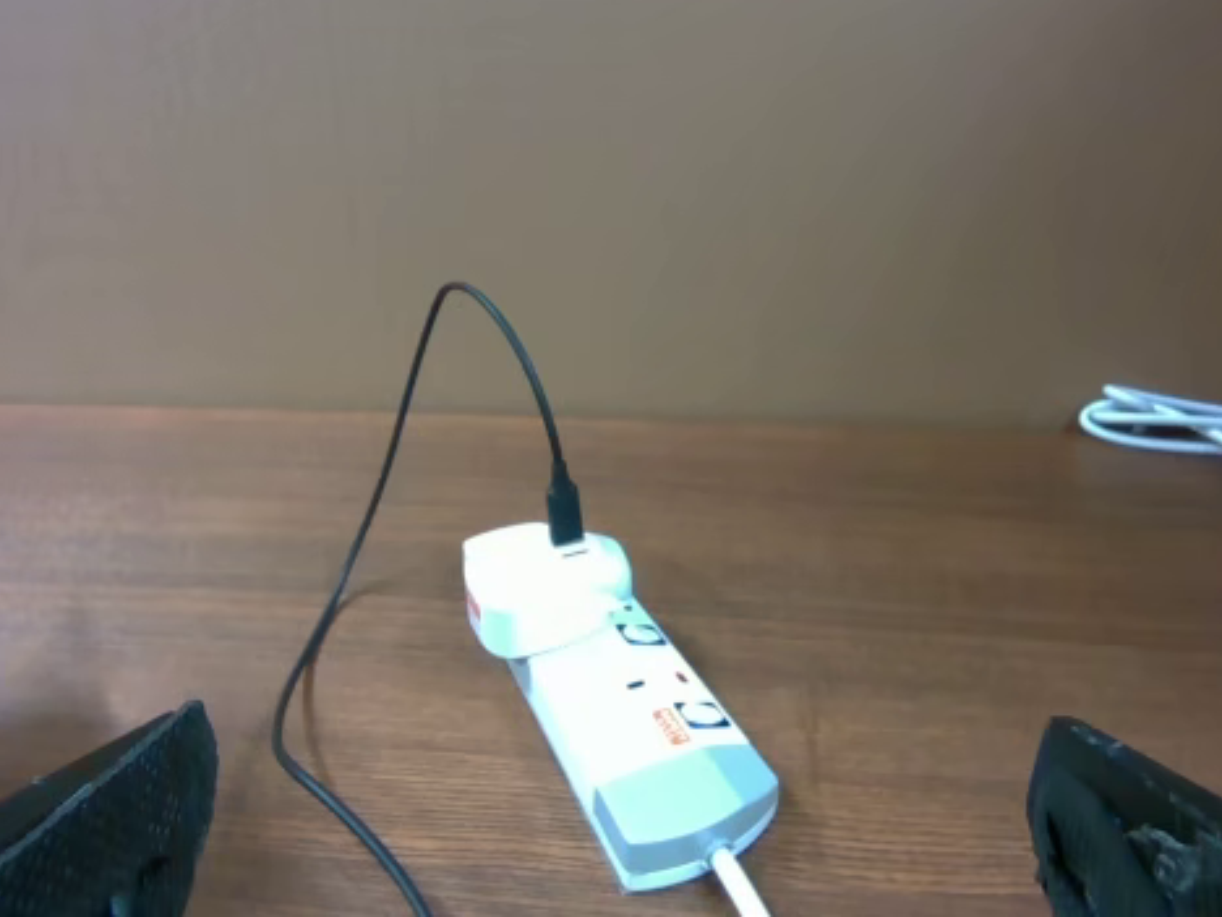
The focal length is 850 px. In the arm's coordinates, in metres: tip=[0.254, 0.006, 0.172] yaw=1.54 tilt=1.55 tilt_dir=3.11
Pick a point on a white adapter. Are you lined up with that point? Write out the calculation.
White adapter: at (669, 774)
Where the gripper would land if it went straight down: below the image
Error right in the image: about 0.017 m
Error up in the image: about 0.148 m
Image right, in the arm's axes = (cos(yaw), sin(yaw)) = (cos(1.54), sin(1.54)) = (0.031, 1.000)
Image up, in the arm's axes = (-sin(yaw), cos(yaw)) = (-1.000, 0.031)
Move = error right * image right + error up * image up = 0.017 * (0.031, 1.000) + 0.148 * (-1.000, 0.031) = (-0.147, 0.022) m
Goal = tip + move = (0.254, 0.006) + (-0.147, 0.022) = (0.107, 0.028) m
Length of the move = sqrt((-0.147)^2 + 0.022^2) = 0.149 m
Lined up (within 0.02 m)? 0.149 >= 0.02, so no
